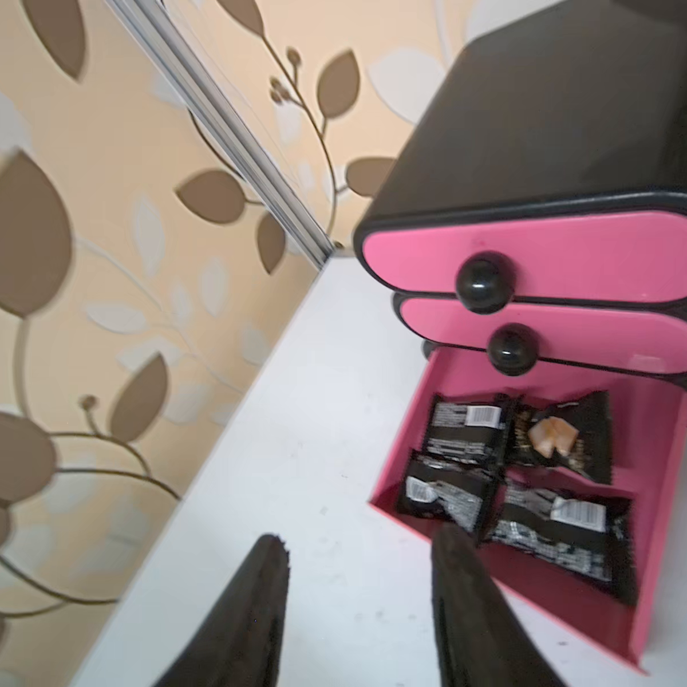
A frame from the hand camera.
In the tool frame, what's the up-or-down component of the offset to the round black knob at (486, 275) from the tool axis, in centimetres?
Up by 2.8 centimeters.
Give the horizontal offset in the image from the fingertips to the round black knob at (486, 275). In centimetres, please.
Right by 6.6 centimeters.
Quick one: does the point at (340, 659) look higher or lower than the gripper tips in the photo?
Lower.
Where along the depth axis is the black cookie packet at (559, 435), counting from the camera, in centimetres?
Around 24.7 centimeters.
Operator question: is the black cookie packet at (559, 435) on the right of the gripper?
Yes.
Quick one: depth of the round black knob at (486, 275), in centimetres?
Around 19.2 centimeters.
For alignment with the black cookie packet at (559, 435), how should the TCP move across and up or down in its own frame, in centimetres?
Right by 13.1 centimeters and down by 7.5 centimeters.
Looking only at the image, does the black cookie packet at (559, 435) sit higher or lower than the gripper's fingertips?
Higher.
